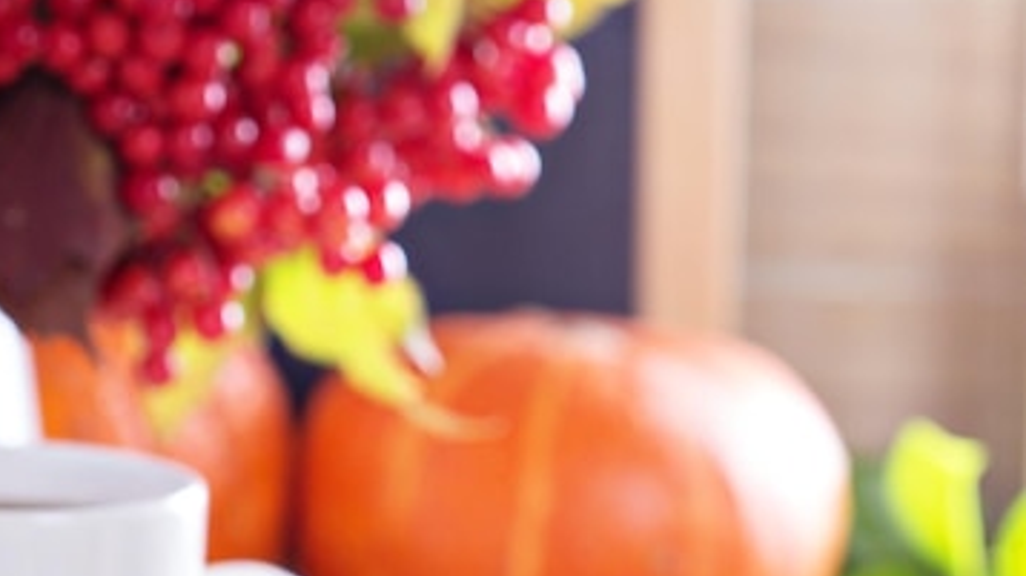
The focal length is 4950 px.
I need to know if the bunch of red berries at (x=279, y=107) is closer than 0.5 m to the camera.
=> no
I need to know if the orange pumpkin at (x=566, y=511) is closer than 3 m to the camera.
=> yes
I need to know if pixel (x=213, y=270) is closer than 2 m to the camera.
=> yes
